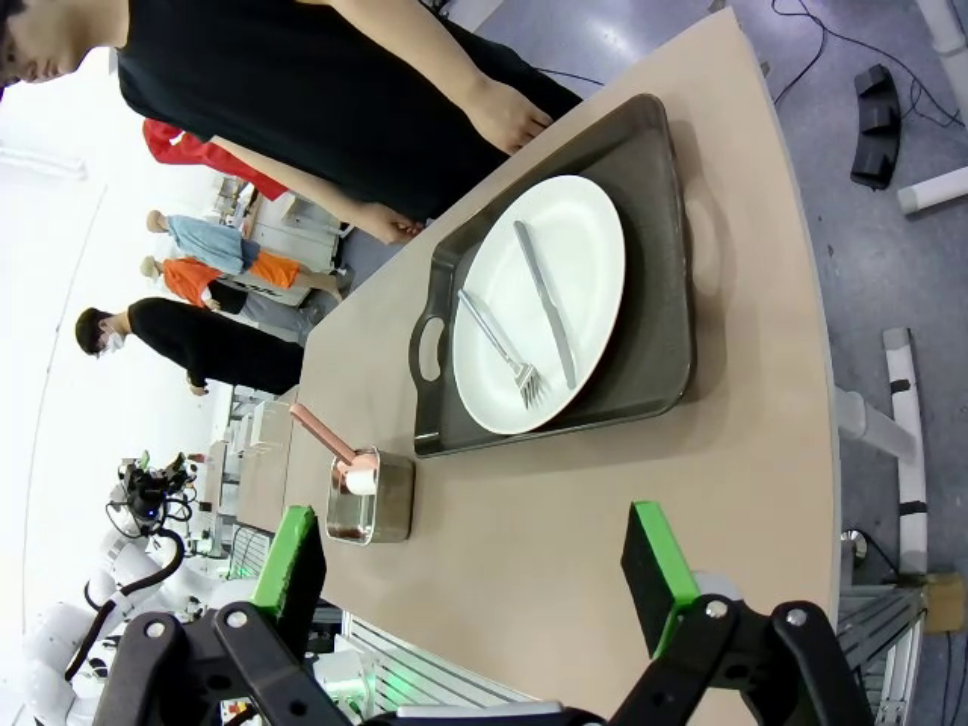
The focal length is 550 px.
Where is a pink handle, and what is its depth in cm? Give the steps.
Pixel: (297, 409)
Edges: (292, 406), (352, 459)
Apparent size = sqrt((352 - 292)^2 + (459 - 406)^2) = 80 px
Actual size ≈ 10.6 cm
Depth = focal length * actual size / apparent size = 550 * 10.6 / 80 = 72.9 cm
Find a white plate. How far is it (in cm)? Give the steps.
Pixel: (569, 215)
Edges: (497, 431), (581, 177)
Apparent size = sqrt((581 - 497)^2 + (431 - 177)^2) = 268 px
Actual size ≈ 25.5 cm
Depth = focal length * actual size / apparent size = 550 * 25.5 / 268 = 52.3 cm
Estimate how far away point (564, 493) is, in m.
0.457
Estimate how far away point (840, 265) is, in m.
1.108
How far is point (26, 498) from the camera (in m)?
3.619
